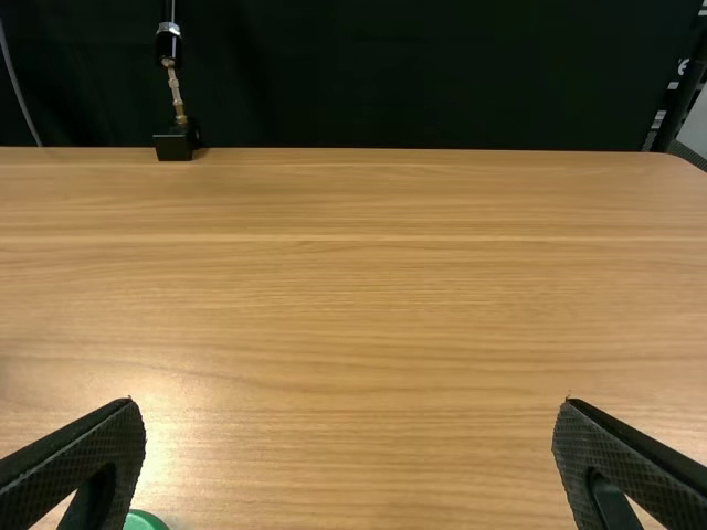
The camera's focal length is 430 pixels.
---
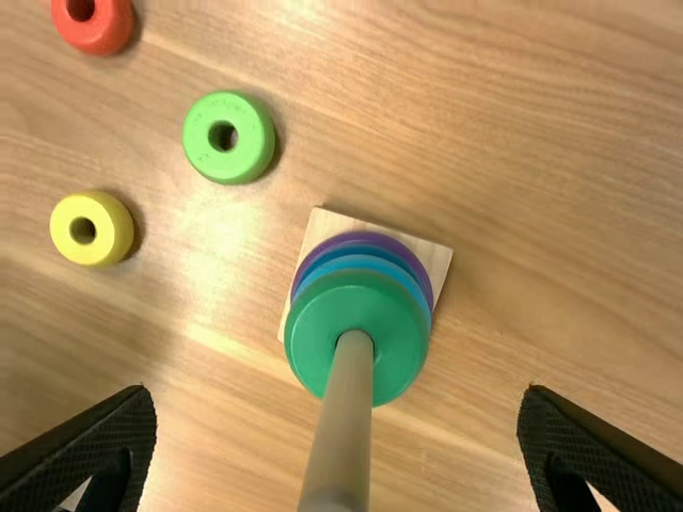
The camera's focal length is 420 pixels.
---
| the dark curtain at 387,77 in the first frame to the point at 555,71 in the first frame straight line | 29.1 centimetres |
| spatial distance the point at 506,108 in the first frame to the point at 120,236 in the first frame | 67.3 centimetres |
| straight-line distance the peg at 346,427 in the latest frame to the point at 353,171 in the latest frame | 17.1 centimetres |
